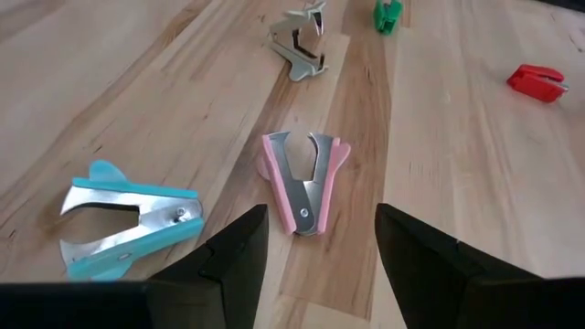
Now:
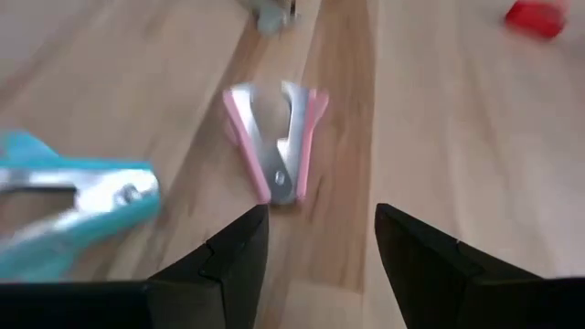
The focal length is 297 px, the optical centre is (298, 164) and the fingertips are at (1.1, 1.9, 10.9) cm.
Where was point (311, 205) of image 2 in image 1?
[329, 237]
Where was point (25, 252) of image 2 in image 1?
[96, 260]
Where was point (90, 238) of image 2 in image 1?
[146, 251]
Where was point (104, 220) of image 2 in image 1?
[158, 236]
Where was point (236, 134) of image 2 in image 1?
[268, 171]
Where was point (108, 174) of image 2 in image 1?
[163, 197]
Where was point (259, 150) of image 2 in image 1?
[288, 187]
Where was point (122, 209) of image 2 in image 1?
[172, 228]
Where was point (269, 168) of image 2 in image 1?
[296, 204]
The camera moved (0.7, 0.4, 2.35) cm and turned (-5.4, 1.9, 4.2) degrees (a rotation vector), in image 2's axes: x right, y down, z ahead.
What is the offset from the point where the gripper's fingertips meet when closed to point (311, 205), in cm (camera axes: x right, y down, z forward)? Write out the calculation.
Same point in image 1: (329, 237)
Lens distortion: small
Without the rotation = (329, 237) rotated by (5.4, -1.9, -4.2) degrees = (323, 206)
Disparity in x = 323 - 311 = 12 px
Pixels from centre = 323 - 298 = 25 px
Depth = (focal length * move right - pixels from centre * move ahead) / disparity = (297 * 0.7 - 25 * 2.35) / 12 = (207.9 - 58.75) / 12 = 149.15 / 12 = 12.4 cm
Right of the camera = (x - centre x) * depth / focal length = (311 - 298) * 12.4 / 297 = 0.5 cm
Down from the camera = (y - centre y) * depth / focal length = (205 - 164) * 12.4 / 297 = 1.7 cm
Offset = (right, down, depth) - fingertips = (0.5, 1.7, 12.4) - (1.1, 1.9, 10.9) = (-0.6, -0.2, 1.5) cm
Between the fingers? maybe
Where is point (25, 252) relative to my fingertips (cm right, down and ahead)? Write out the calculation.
Same point in image 1: (96, 260)
Lens distortion: small
Without the rotation = (96, 260) rotated by (5.4, -1.9, -4.2) degrees = (94, 246)
Disparity in x = 94 - 25 = 69 px
Pixels from centre = 94 - 298 = -204 px
Depth = (focal length * move right - pixels from centre * move ahead) / disparity = (297 * 0.7 - (-204) * 2.35) / 69 = (207.9 - (-479.4)) / 69 = 687.3 / 69 = 10.0 cm
Right of the camera ~ -9.3 cm
Down from the camera ~ 3.0 cm
Offset = (right, down, depth) - fingertips = (-9.3, 3.0, 10.0) - (1.1, 1.9, 10.9) = (-10.4, 1.1, -0.9) cm
Between the fingers? no
